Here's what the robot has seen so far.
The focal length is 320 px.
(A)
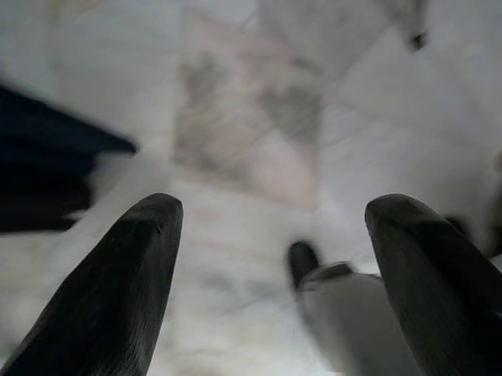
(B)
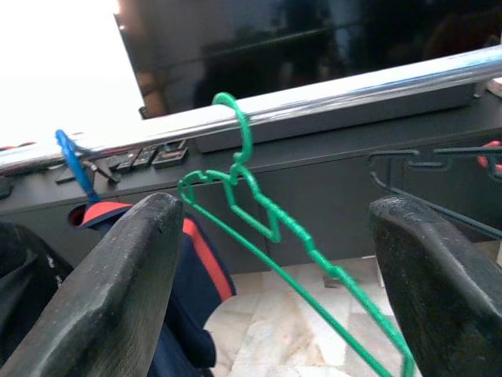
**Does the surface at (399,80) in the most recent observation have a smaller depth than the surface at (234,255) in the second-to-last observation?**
yes

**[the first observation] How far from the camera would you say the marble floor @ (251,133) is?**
66.0 centimetres

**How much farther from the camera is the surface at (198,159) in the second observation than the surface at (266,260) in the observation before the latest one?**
27.7 centimetres

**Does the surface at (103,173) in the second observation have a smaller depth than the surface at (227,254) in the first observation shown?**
no

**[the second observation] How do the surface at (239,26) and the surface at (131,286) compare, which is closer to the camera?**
the surface at (131,286)

